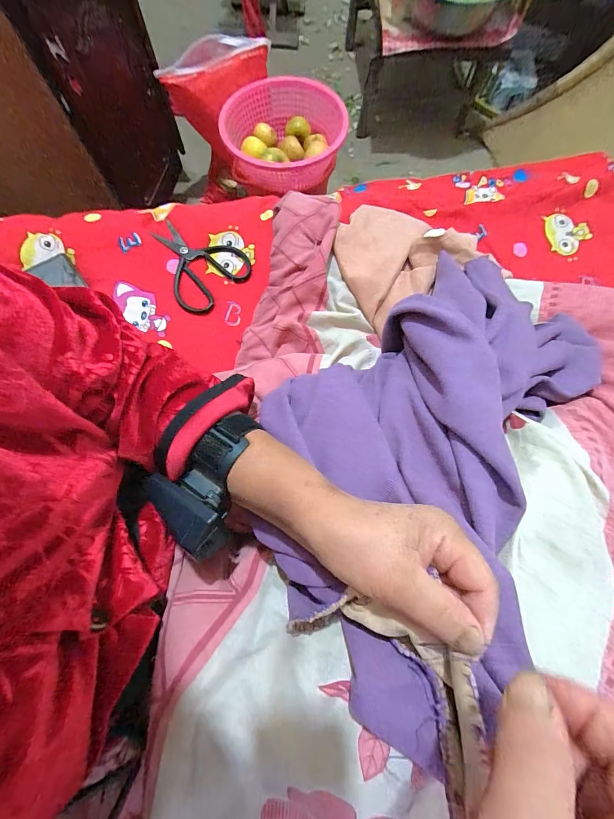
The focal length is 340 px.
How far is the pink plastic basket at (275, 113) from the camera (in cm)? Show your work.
Edge pixels: (218, 130), (348, 130)
True span: about 32.9 cm
Span in the image = 348 - 218 = 130 px
Depth = focal length * true span / span in the image = 340 * 32.9 / 130 = 86.0 cm
